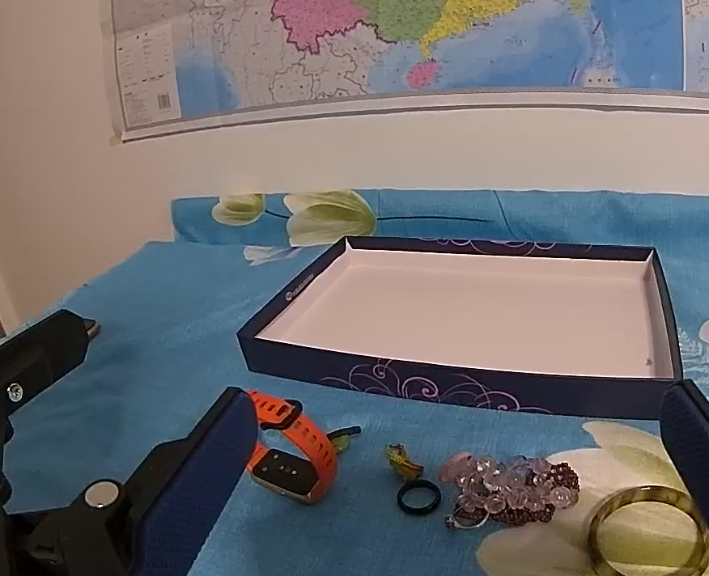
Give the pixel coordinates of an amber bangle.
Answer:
(650, 539)

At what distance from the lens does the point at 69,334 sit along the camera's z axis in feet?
0.473

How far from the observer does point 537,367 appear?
12.32 inches

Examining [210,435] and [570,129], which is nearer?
[210,435]

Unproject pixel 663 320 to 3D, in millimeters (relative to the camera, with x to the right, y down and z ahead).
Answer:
(215, 27, 300)

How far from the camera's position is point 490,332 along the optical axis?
0.360 metres

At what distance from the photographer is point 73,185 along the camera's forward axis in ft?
2.719

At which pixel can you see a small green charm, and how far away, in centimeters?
(403,459), 25.4 centimeters

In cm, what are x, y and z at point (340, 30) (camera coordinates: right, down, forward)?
(-2.6, -28.8, 50.9)

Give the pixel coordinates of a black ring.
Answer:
[419, 498]

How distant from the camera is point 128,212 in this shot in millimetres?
784

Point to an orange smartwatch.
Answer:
(296, 450)

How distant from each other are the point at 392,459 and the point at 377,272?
25.1 cm

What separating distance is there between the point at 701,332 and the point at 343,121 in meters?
0.439

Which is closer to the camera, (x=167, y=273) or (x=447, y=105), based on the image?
(x=447, y=105)

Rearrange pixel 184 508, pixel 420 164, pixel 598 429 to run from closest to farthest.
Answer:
pixel 184 508 < pixel 598 429 < pixel 420 164

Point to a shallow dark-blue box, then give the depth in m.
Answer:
(454, 377), 0.288 m

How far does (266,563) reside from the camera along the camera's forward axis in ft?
0.717

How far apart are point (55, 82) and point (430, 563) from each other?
0.942 meters

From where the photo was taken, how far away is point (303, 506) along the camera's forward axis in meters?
0.249

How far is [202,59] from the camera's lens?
0.598 metres

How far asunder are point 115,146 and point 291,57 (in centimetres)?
37.7
